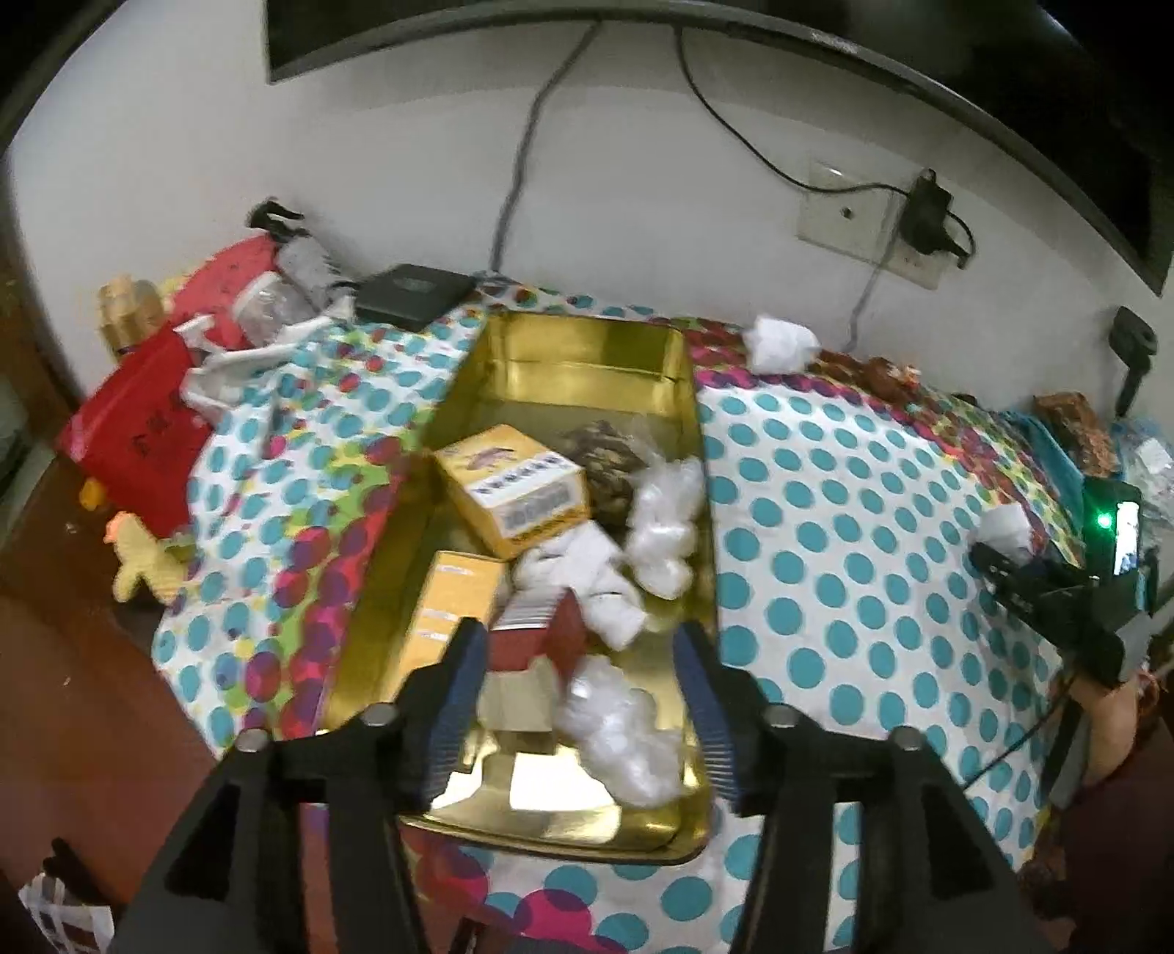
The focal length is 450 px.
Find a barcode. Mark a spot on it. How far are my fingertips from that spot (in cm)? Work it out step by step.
Where the fingertips would meet: pixel (578, 623), depth ≈ 13.1 cm
Barcode: pixel (548, 501), depth ≈ 20.9 cm
Ahead = object depth - fingertip depth = 20.9 - 13.1 = 7.8 cm
Right of the fingertips ≈ -1.4 cm
Down from the fingertips ≈ -3.7 cm
Total distance = sqrt(ahead^2 + right^2 + down^2) = sqrt(7.8^2 + (-1.4)^2 + (-3.7)^2) = 8.7 cm
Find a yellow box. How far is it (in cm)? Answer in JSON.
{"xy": [515, 488], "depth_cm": 20.6}
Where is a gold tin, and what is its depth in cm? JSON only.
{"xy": [548, 376], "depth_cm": 35.2}
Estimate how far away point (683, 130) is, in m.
0.291
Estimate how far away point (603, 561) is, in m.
0.206
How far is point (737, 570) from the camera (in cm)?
25.4
